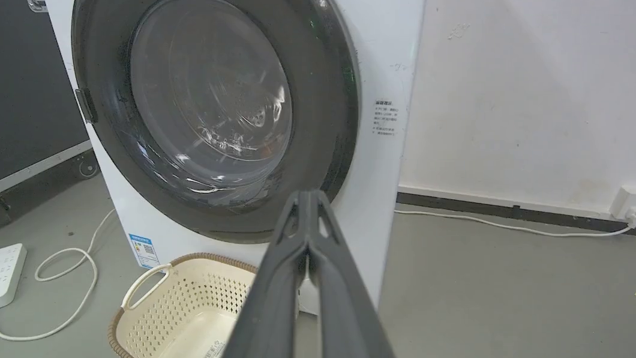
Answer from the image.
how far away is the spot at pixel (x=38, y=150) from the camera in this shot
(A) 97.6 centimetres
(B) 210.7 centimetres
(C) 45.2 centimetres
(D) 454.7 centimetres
(A)
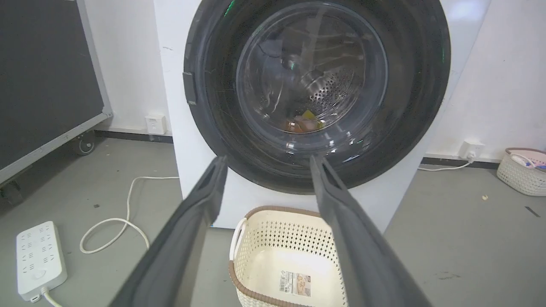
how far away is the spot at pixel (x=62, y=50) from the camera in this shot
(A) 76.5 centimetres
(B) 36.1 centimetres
(A)
